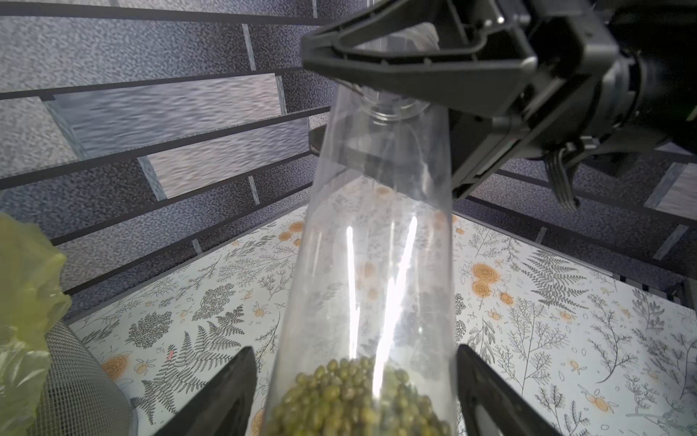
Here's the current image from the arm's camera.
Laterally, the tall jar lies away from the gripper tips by 0.4 centimetres to the right.
